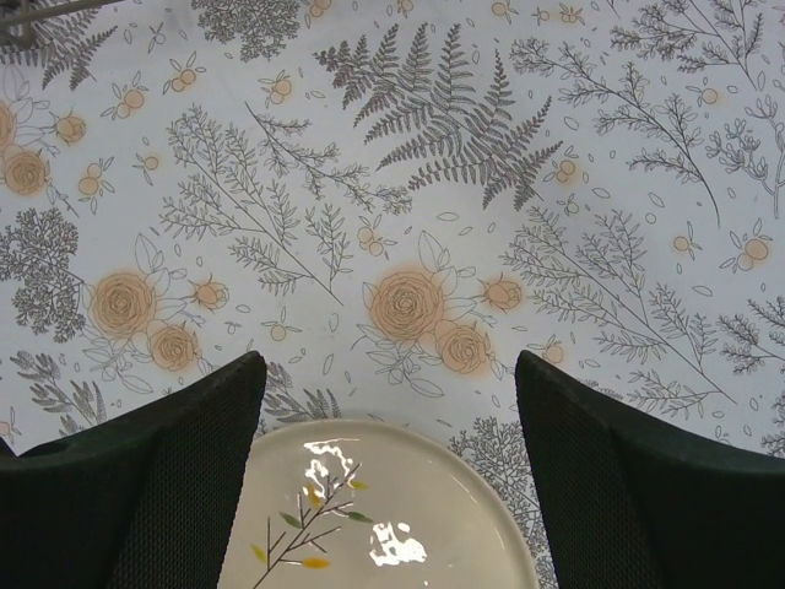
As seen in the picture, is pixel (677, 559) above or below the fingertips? below
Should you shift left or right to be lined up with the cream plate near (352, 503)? left
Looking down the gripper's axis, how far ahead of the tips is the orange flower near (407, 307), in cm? 9.6 cm
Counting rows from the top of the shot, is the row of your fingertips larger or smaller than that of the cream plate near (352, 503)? smaller
